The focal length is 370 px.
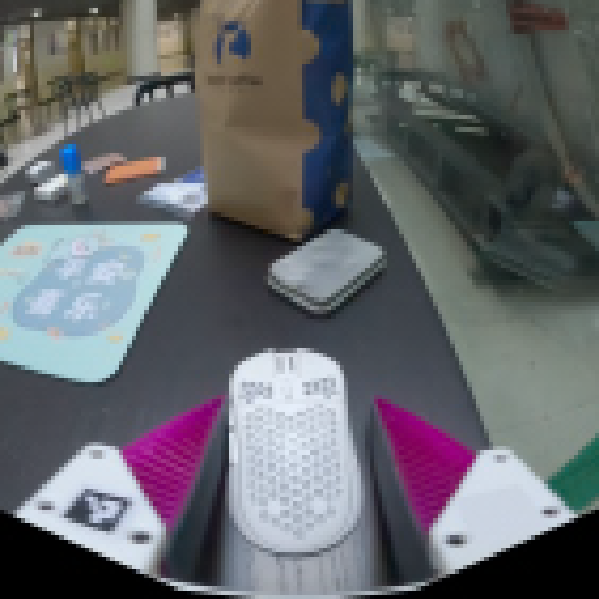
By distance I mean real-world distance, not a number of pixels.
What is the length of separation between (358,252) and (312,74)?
0.156 m

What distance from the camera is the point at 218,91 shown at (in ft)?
0.960

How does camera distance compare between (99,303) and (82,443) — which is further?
(99,303)

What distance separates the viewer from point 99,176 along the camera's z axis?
524 millimetres

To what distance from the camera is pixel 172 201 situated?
1.382 ft

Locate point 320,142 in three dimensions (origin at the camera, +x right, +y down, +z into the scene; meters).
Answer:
(0.019, -0.136, 0.302)

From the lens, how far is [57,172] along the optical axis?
566 mm

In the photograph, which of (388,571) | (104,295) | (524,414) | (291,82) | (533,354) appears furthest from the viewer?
(533,354)

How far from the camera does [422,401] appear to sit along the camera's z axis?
8.53 inches

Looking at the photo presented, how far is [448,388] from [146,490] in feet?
0.634

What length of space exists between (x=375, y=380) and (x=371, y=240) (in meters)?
0.171

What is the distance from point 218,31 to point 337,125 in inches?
5.48

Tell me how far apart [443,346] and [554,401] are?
1.237 metres

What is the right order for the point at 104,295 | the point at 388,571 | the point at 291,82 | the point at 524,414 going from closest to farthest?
1. the point at 388,571
2. the point at 291,82
3. the point at 104,295
4. the point at 524,414

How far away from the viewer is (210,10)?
0.253 m

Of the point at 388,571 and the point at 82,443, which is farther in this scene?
the point at 82,443

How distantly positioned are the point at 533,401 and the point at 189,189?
4.234 feet

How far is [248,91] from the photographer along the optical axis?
0.278 m

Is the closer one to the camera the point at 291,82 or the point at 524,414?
the point at 291,82

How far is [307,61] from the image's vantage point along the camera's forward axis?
250mm

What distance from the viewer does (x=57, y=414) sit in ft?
0.653

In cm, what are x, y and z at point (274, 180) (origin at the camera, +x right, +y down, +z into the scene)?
(-2.3, -10.8, 32.5)

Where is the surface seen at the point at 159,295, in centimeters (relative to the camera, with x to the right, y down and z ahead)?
(-11.7, -0.2, 29.5)
